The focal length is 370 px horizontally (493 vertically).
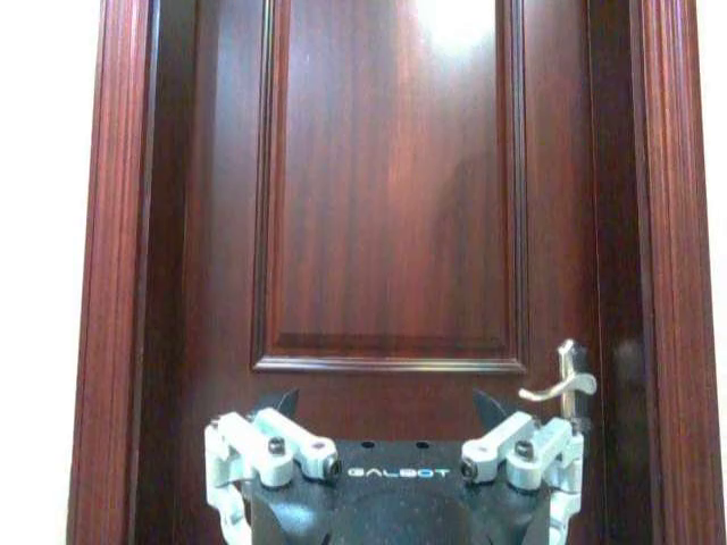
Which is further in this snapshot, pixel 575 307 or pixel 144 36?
pixel 575 307

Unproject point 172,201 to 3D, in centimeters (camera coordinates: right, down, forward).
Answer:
(-30.1, -8.4, 55.9)

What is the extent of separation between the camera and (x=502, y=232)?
0.61 metres

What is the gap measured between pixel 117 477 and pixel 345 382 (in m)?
0.32

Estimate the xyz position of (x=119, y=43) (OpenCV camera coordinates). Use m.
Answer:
(-0.352, -0.244, 0.517)

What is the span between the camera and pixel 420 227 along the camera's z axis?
609 mm

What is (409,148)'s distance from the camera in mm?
621

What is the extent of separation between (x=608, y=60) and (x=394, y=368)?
49.6 centimetres

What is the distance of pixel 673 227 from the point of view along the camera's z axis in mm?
493

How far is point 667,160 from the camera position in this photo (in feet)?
1.65

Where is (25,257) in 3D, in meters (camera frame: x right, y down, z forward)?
(-0.479, -0.018, 0.510)

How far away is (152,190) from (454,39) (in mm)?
516

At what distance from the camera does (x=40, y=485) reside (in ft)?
1.55

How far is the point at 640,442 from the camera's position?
0.50m

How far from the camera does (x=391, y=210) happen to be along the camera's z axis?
612 millimetres

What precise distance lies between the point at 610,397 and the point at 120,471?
2.260 feet

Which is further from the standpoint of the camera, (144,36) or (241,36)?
(241,36)

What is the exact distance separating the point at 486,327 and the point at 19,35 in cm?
77.4

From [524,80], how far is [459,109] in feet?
0.39

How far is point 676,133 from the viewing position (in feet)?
1.65

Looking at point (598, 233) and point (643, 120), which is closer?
point (643, 120)
